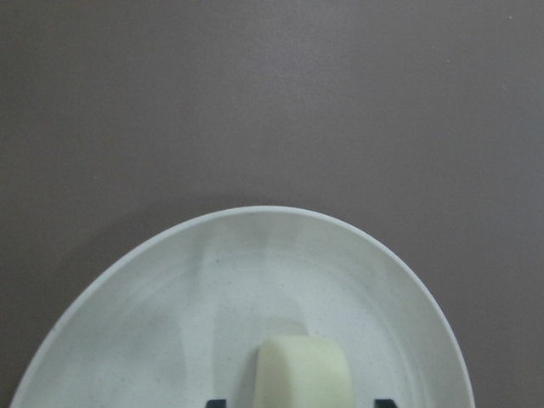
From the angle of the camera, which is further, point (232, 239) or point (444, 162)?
point (444, 162)

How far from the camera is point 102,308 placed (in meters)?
0.157

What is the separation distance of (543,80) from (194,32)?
0.276 meters

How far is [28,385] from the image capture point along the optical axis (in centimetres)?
13.9

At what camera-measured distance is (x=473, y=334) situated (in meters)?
0.235

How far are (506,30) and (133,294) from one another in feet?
1.096

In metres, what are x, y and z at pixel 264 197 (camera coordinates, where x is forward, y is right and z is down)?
(0.210, -0.004, -0.005)

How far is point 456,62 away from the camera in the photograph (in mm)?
283

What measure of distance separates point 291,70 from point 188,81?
0.063 m

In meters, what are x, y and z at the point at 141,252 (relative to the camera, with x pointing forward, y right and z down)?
(0.162, -0.054, 0.019)

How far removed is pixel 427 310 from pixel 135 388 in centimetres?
14.5

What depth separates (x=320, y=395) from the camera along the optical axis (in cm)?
15.2

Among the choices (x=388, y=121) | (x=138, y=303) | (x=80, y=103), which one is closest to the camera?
(x=138, y=303)

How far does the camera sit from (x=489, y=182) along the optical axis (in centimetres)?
26.7

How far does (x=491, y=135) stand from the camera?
0.913 ft

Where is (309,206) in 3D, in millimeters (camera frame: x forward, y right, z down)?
(217, 21, 0)

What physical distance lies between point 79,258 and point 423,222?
19.0 cm

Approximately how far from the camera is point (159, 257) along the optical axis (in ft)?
0.549

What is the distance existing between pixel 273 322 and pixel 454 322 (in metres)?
0.115

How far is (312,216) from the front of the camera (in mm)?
188

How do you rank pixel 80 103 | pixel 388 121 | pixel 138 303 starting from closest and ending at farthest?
1. pixel 138 303
2. pixel 80 103
3. pixel 388 121

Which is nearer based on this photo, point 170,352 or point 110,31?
point 170,352

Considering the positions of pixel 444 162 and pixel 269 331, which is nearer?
pixel 269 331
